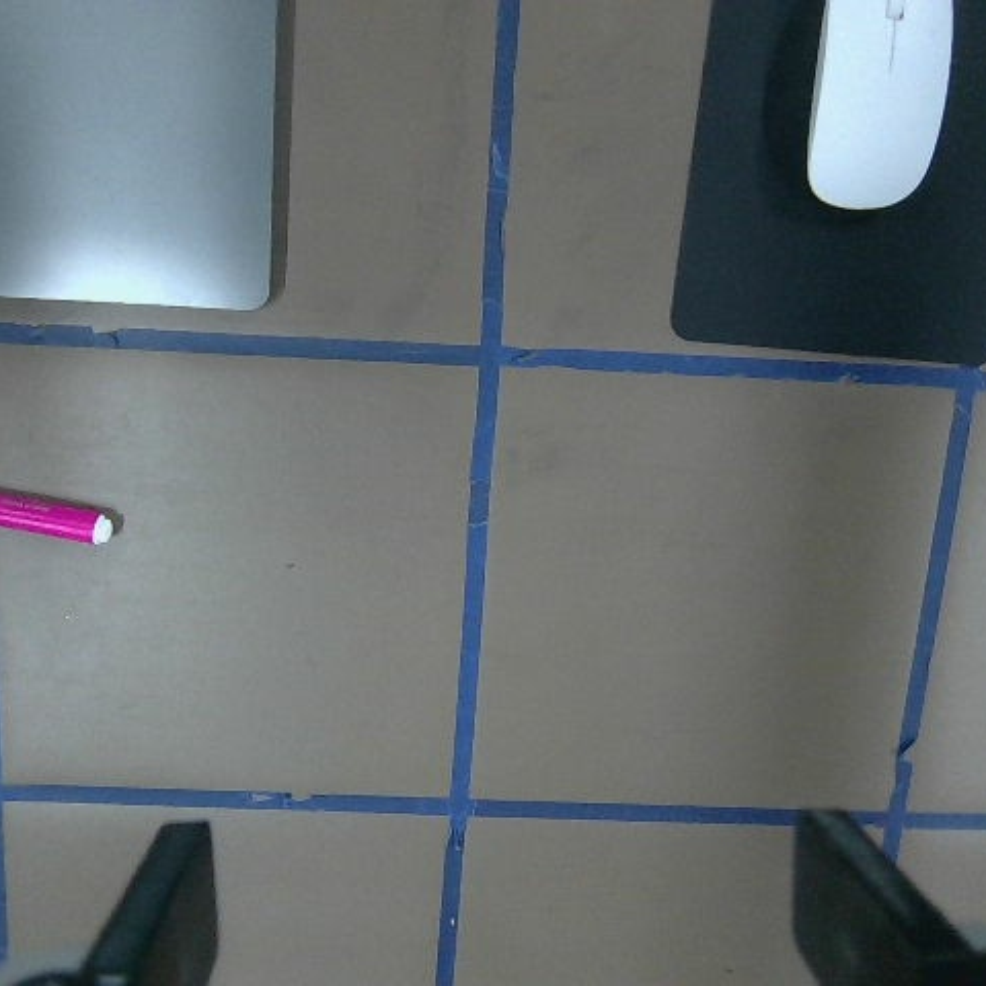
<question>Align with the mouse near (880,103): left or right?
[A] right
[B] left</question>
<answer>A</answer>
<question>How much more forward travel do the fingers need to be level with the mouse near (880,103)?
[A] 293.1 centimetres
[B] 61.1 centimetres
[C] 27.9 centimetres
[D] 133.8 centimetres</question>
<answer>C</answer>
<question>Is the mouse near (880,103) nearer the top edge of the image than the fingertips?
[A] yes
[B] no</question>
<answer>A</answer>
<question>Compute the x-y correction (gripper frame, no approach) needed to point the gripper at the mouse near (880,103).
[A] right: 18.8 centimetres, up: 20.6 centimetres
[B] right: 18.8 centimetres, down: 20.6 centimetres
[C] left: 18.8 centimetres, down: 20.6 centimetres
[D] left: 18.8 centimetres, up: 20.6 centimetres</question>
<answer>A</answer>
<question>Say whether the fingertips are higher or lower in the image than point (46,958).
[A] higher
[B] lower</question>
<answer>A</answer>
